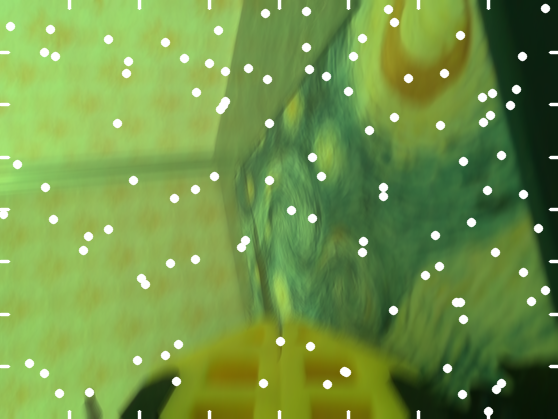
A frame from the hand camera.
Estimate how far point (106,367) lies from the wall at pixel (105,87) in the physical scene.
49.7 cm
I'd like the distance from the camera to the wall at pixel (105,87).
51.4 cm
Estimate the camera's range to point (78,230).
68.8 cm
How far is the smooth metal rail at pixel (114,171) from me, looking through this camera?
72.5 cm
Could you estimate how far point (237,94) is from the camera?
48.0 cm
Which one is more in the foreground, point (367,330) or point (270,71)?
Point (367,330)
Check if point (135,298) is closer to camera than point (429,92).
No
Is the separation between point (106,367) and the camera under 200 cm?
Yes
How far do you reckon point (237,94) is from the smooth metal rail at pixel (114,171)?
39.3 cm
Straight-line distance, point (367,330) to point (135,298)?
68.2 cm
